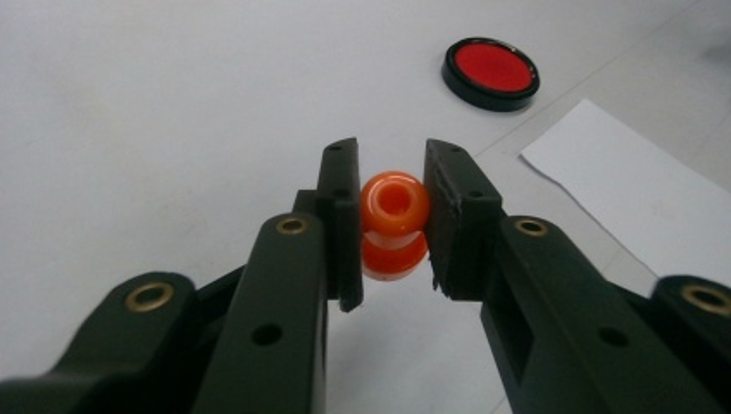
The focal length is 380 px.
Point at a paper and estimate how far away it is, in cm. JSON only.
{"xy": [654, 202], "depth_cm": 22.5}
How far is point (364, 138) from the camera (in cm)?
22.0
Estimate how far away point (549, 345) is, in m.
0.057
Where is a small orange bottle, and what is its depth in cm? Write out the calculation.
Pixel: (393, 195)
Edge pixels: (394, 171), (394, 280)
Apparent size = 280 - 171 = 109 px
Physical size ≈ 3.2 cm
Distance = focal length * physical size / apparent size = 380 * 3.2 / 109 = 11.2 cm
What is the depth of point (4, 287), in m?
0.144
